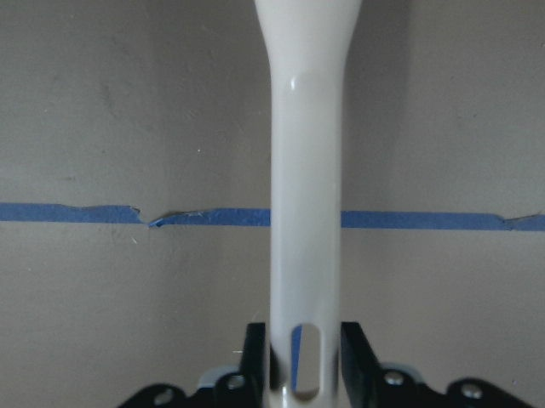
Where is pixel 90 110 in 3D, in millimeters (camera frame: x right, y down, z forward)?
(-86, -42, 180)

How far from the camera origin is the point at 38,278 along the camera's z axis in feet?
0.701

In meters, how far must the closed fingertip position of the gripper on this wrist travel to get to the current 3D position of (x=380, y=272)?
0.080

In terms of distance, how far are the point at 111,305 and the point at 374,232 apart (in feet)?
0.500

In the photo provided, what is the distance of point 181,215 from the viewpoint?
7.98 inches

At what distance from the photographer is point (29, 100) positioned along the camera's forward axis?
0.178m

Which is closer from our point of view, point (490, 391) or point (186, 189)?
point (490, 391)

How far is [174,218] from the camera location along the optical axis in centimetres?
20.3

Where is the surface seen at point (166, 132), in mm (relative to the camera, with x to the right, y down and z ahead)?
(-52, -33, 186)

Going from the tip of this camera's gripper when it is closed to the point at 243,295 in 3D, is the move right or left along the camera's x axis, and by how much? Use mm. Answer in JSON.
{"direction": "left", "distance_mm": 30}

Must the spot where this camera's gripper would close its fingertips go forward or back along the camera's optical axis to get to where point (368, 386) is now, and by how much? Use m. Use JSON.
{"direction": "back", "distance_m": 0.045}

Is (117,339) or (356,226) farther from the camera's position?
(117,339)

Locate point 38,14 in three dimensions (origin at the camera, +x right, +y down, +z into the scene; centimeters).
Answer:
(-10.0, -7.9, 16.4)

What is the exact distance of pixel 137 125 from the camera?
0.184m

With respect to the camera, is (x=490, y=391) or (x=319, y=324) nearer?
(x=490, y=391)

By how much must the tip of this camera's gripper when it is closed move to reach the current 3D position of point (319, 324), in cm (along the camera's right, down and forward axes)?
(0.4, -1.5, -1.7)

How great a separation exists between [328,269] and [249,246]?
7.5 centimetres

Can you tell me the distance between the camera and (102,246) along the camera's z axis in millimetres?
208

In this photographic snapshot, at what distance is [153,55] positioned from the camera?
0.173 m

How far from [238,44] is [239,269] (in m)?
0.116

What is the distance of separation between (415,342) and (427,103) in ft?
0.477

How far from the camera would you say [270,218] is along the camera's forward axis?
0.674 ft

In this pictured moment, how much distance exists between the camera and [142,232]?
0.206 meters

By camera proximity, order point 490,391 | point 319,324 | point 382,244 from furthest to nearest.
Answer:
point 382,244
point 319,324
point 490,391

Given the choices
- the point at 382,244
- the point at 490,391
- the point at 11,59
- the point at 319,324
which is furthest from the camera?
the point at 382,244

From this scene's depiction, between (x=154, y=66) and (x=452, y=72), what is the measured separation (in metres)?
0.135

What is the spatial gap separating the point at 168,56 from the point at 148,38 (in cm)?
1.1
